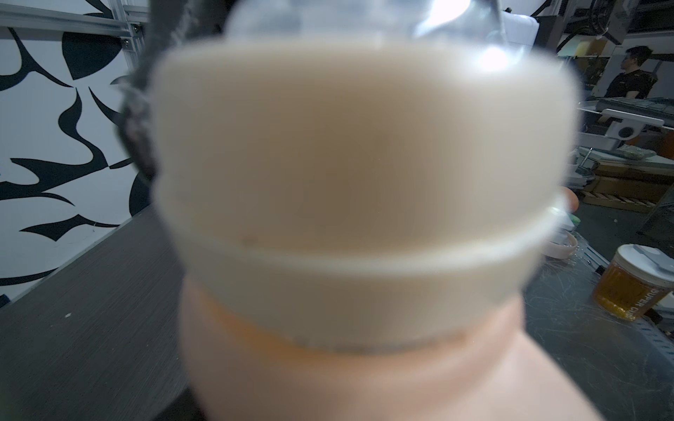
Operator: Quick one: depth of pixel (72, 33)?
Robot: Approximately 49.3 centimetres.
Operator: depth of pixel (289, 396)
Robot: 5.7 centimetres or so.
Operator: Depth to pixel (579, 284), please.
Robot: Roughly 56.2 centimetres.
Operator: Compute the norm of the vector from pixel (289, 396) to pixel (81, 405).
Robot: I get 46.0 centimetres.
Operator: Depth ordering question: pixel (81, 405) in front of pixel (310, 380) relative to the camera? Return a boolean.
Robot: False
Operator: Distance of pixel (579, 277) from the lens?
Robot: I'd estimate 58.4 centimetres.
